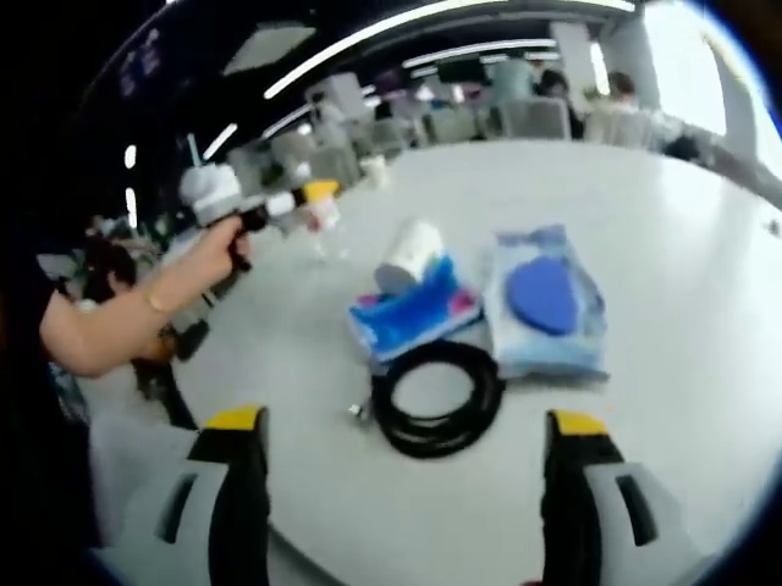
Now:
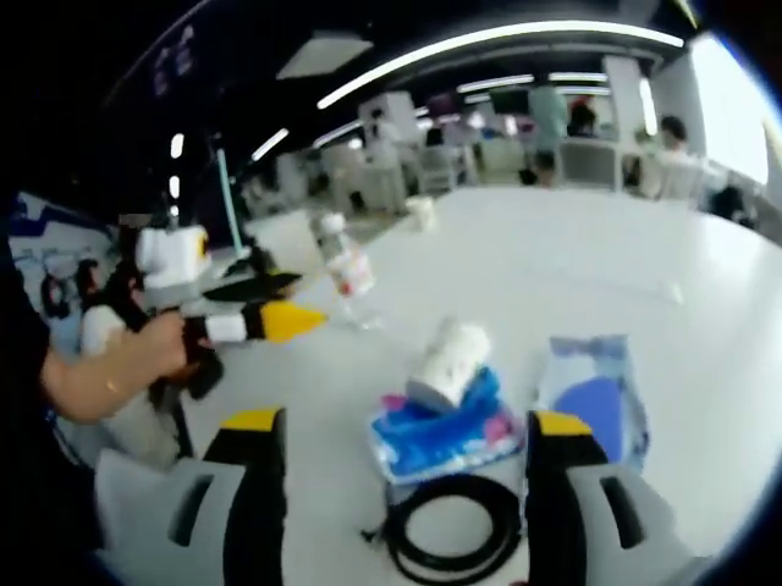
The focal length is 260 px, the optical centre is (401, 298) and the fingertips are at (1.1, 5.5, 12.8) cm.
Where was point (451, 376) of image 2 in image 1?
[411, 258]
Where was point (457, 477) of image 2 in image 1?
[432, 345]
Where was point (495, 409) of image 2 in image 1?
[455, 285]
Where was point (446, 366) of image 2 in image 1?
[407, 251]
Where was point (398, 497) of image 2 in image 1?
[382, 371]
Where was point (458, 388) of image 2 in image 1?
[419, 267]
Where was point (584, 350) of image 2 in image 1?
[528, 241]
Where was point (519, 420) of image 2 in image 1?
[478, 294]
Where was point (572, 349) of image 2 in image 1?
[517, 241]
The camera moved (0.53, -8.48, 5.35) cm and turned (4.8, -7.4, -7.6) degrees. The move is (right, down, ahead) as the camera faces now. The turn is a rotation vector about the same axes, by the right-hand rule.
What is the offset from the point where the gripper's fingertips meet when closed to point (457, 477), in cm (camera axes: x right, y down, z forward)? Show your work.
Match in image 1: (432, 345)
Lens distortion: too large to triangulate
Estimated depth ≈ 17.7 cm
Right of the camera ≈ 4.7 cm
Down from the camera ≈ 15.1 cm
Offset = (right, down, depth) − fingertips = (4.7, 15.1, 17.7) − (1.1, 5.5, 12.8) = (3.6, 9.6, 4.9) cm
Would closing now pinch that exact spot? no
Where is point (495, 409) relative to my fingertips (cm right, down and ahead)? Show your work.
Match in image 1: (455, 285)
Lens distortion: too large to triangulate
Estimated depth ≈ 21.9 cm
Right of the camera ≈ 8.9 cm
Down from the camera ≈ 10.6 cm
Offset = (right, down, depth) − fingertips = (8.9, 10.6, 21.9) − (1.1, 5.5, 12.8) = (7.8, 5.1, 9.1) cm
Would closing now pinch that exact spot? no
